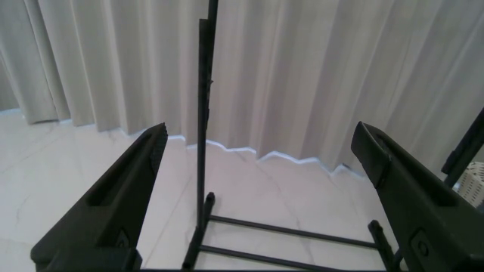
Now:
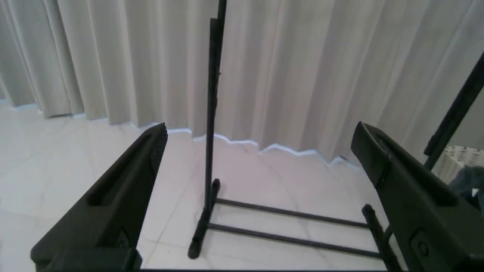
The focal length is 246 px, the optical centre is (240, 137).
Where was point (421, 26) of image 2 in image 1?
[433, 27]
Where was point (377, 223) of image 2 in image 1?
[386, 242]
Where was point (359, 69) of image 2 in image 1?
[365, 73]
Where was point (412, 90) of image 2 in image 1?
[422, 95]
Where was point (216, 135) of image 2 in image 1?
[212, 142]
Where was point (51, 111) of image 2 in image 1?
[36, 116]
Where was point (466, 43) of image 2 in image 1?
[482, 45]
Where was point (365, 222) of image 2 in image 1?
[373, 241]
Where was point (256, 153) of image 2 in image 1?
[254, 161]
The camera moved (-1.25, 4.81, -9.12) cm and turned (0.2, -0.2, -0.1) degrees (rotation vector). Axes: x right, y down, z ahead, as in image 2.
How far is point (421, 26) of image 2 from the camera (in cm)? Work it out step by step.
Same point in image 1: (433, 27)
Lens distortion: small
With the camera's turn undone = (433, 27) rotated by (-0.2, 0.2, 0.1) degrees = (434, 28)
Parallax in x = 434 − 421 = 13 px
Pixels from centre = 434 − 240 = 194 px
Depth = (focal length × move right − pixels from centre × move ahead) ÷ parallax = (246 × (-1.25) − 194 × (-9.12)) ÷ 13 = (-307.5 − (-1769.28)) ÷ 13 = 1461.78 ÷ 13 = 112.4 cm
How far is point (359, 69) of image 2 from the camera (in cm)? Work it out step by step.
Same point in image 1: (365, 73)
Lens distortion: small
With the camera's turn undone = (365, 73) rotated by (-0.2, 0.2, 0.1) degrees = (366, 74)
Parallax in x = 366 − 359 = 7 px, too small to triangulate
Depth ≈ 121.3 cm
